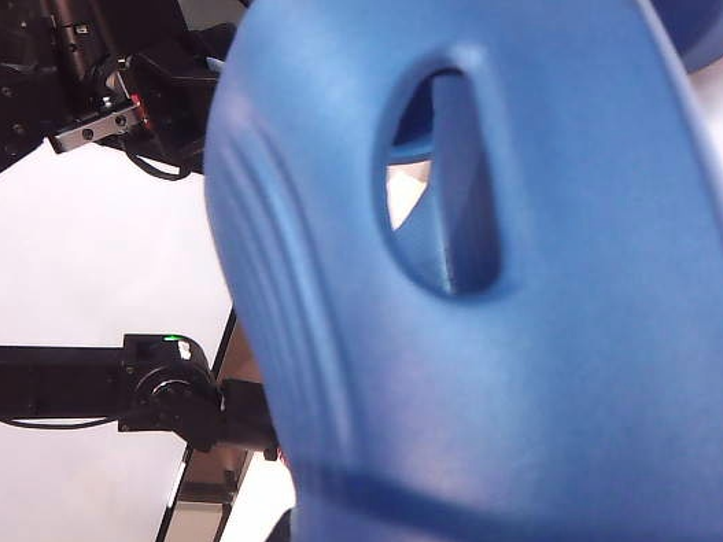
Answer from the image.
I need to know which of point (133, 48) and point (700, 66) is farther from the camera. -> point (133, 48)
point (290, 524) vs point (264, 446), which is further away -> point (264, 446)
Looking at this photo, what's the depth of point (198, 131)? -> approximately 36.5 centimeters
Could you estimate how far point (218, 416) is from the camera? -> approximately 51.3 centimeters
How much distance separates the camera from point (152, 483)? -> approximately 114.1 centimeters
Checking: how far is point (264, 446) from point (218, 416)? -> approximately 5.0 centimeters
